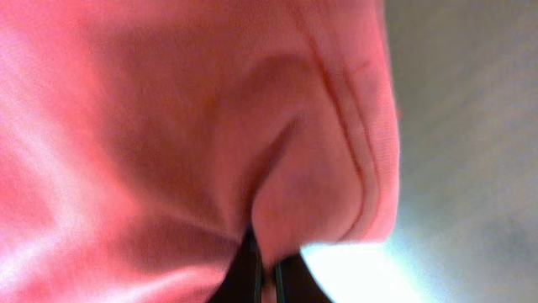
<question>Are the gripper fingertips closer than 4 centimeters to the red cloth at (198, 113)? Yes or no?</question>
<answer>no</answer>
